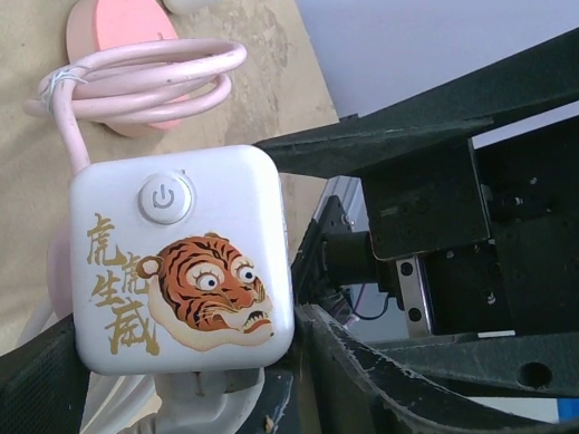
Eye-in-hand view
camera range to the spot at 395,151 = 7.0 inches
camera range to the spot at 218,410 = 5.1 inches
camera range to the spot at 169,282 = 4.5 inches
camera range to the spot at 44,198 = 10.6 inches
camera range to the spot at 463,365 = 6.1 inches
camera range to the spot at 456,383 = 6.4 inches
